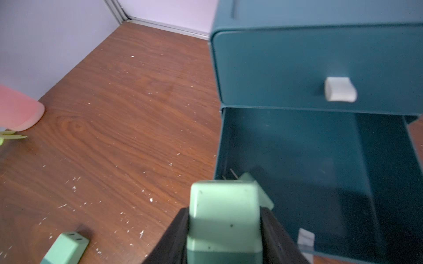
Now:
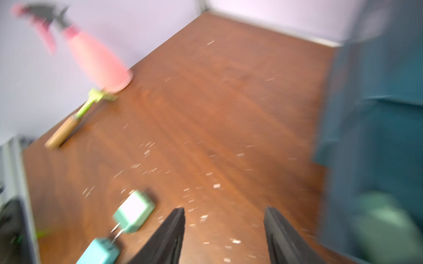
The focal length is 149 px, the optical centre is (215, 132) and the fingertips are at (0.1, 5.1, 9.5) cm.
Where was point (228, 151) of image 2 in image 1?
[159, 164]
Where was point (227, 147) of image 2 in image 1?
[158, 160]
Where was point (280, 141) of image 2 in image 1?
[204, 142]
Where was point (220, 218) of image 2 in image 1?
[157, 228]
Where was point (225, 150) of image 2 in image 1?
[156, 163]
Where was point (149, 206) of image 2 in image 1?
[79, 244]
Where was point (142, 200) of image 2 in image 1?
[70, 240]
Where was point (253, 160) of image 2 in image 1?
[183, 166]
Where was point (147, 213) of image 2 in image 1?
[81, 250]
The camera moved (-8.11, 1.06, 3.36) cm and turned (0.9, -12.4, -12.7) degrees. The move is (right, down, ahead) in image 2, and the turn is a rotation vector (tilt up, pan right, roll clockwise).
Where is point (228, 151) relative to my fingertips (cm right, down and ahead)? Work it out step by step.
Match in image 1: (159, 164)
Lens distortion: small
Without the rotation = (159, 164) rotated by (-0.9, 12.4, 12.7) degrees = (188, 156)
Disparity in x = 188 − 228 = -40 px
Pixels from centre = 188 − 215 = -27 px
Depth = (focal length × move right − pixels from centre × move ahead) ÷ disparity = (149 × (-8.11) − (-27) × 3.36) ÷ (-40) = (-1208.39 − (-90.72)) ÷ (-40) = -1117.67 ÷ (-40) = 27.9 cm
Right of the camera ≈ 2.4 cm
Down from the camera ≈ 3.4 cm
Offset = (right, down, depth) − fingertips = (2.4, 3.4, 27.9) − (0.1, 5.1, 9.5) = (2.3, -1.7, 18.4) cm
Is that point where the fingertips would close? no
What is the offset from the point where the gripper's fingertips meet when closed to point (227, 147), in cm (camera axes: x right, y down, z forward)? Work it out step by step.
Match in image 1: (158, 160)
Lens distortion: small
Without the rotation = (158, 160) rotated by (-0.9, 12.4, 12.7) degrees = (188, 152)
Disparity in x = 188 − 227 = -39 px
Pixels from centre = 188 − 215 = -27 px
Depth = (focal length × move right − pixels from centre × move ahead) ÷ disparity = (149 × (-8.11) − (-27) × 3.36) ÷ (-39) = (-1208.39 − (-90.72)) ÷ (-39) = -1117.67 ÷ (-39) = 28.7 cm
Right of the camera ≈ 2.3 cm
Down from the camera ≈ 2.7 cm
Offset = (right, down, depth) − fingertips = (2.3, 2.7, 28.7) − (0.1, 5.1, 9.5) = (2.2, -2.4, 19.2) cm
Is that point where the fingertips would close? no
